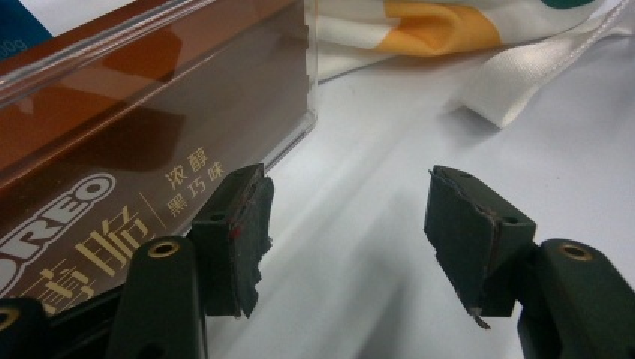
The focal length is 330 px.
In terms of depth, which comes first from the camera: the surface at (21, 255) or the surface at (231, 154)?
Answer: The surface at (21, 255)
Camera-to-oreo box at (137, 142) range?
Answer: 3.5 inches
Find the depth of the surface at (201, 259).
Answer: 2.6 inches
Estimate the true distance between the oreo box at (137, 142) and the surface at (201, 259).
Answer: 1.7 inches
